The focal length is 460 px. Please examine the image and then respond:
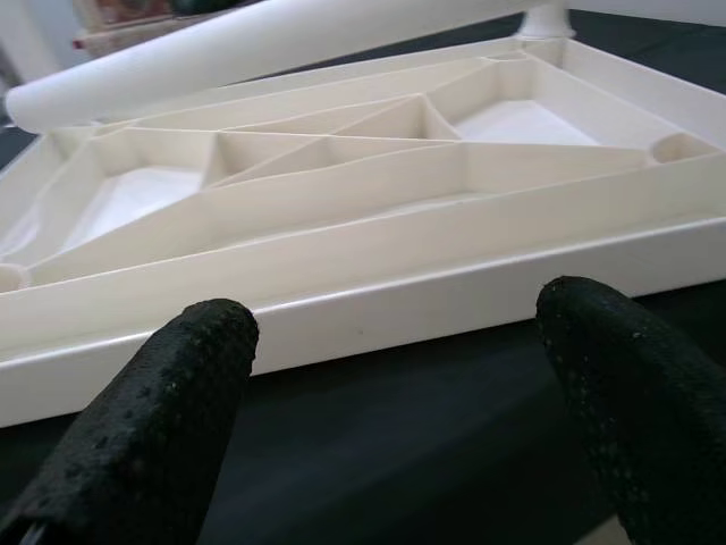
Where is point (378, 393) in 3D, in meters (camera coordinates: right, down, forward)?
(0.004, 0.044, 0.169)

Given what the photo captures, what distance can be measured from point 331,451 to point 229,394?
8.5cm

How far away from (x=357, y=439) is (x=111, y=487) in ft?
0.370

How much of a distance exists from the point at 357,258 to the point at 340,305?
2.2 centimetres

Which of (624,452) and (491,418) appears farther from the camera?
(491,418)

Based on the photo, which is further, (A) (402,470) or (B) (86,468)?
(A) (402,470)

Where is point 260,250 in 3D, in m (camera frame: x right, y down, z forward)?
(-0.036, -0.007, 0.153)

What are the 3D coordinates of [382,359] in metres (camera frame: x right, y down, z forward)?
(0.005, 0.033, 0.177)

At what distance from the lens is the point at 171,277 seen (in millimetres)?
151

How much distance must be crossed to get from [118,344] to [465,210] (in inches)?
4.53

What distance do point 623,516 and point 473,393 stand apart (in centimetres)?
9.4

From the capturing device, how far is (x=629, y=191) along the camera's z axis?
156 mm

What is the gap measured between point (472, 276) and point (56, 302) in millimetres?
138

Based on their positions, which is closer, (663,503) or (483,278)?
(663,503)

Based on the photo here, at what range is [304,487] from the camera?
0.151m

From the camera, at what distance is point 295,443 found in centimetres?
16.0

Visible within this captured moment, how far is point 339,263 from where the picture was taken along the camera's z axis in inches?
6.26

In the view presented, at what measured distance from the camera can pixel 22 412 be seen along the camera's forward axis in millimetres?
143

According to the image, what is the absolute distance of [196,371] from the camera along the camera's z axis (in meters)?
0.071

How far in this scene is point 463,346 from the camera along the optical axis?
17.5 centimetres

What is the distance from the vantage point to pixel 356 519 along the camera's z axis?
14.3 centimetres
